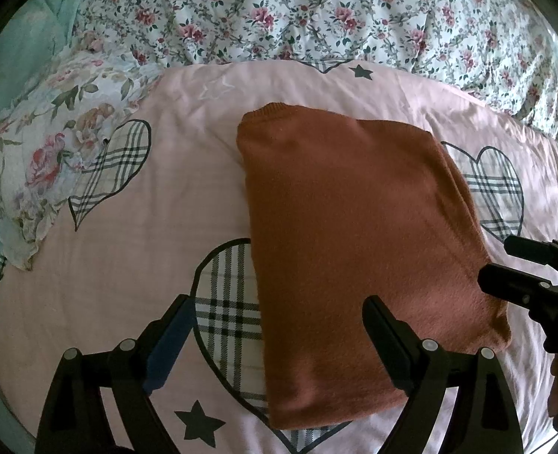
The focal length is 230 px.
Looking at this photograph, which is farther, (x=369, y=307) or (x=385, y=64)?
(x=385, y=64)

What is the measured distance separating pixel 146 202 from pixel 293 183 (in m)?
0.173

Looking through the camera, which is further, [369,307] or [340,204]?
[340,204]

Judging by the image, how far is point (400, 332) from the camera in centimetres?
7.4

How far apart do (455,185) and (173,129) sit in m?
0.360

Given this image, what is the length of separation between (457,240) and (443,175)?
0.073 m

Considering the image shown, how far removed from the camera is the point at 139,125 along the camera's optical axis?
0.283m

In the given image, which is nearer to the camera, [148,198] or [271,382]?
[271,382]

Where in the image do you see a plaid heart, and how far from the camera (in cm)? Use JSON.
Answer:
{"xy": [223, 311], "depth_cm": 18.5}

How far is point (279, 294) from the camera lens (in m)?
0.166

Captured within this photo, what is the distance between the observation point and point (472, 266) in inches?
6.28

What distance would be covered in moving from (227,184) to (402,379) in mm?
230

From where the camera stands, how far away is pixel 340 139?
22.4 centimetres

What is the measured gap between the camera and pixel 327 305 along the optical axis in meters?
0.158

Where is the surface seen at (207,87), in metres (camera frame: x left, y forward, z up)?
(0.117, 0.309, 0.226)

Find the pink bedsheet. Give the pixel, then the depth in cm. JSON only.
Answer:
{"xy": [115, 281], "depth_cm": 19.6}

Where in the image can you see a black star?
(199, 424)

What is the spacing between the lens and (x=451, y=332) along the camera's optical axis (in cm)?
14.1

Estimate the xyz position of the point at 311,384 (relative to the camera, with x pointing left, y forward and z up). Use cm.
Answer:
(-2.3, 13.5, -11.4)

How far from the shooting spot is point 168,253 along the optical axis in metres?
0.211
